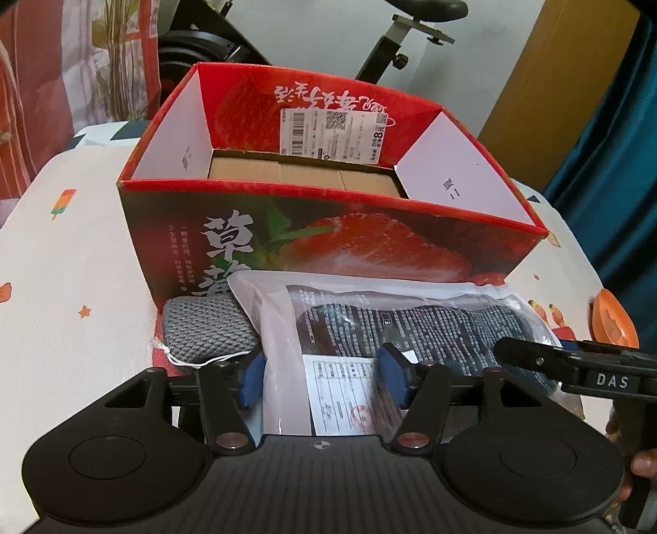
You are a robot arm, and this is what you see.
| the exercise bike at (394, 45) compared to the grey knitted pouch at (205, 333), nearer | grey knitted pouch |
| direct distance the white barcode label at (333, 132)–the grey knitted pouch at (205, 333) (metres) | 0.28 |
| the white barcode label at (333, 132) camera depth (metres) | 0.34 |
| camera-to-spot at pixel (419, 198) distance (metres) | 0.35 |
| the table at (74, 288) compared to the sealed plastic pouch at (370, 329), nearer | sealed plastic pouch |
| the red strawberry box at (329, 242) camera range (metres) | 0.18 |
